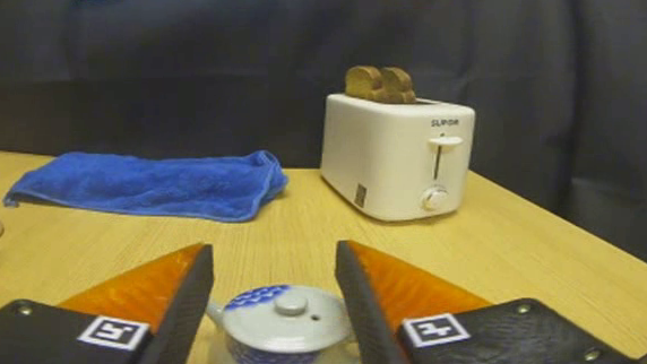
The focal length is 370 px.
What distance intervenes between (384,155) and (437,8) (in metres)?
0.384

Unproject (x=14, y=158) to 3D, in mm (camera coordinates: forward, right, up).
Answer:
(477, -557, 19)

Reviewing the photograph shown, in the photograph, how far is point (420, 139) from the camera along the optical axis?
1.179 ft

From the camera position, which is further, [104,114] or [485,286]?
[104,114]

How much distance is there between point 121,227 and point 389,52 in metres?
0.504

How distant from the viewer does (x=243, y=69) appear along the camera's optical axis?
523 millimetres

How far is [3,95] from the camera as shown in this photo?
44.9 centimetres

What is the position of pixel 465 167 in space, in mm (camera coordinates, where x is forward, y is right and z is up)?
(396, 165, 12)

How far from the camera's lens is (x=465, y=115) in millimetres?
360

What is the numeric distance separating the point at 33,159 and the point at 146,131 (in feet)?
0.777

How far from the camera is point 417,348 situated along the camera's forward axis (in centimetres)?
7.6

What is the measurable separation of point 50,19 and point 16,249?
46.5cm

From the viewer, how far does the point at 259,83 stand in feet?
1.766

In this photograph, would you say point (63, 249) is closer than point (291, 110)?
Yes

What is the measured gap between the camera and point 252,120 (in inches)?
22.21

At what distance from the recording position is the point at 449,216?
1.390 ft

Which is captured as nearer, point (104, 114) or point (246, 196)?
point (246, 196)

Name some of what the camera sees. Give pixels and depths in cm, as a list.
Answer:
- teapot (283, 354): 14.0 cm
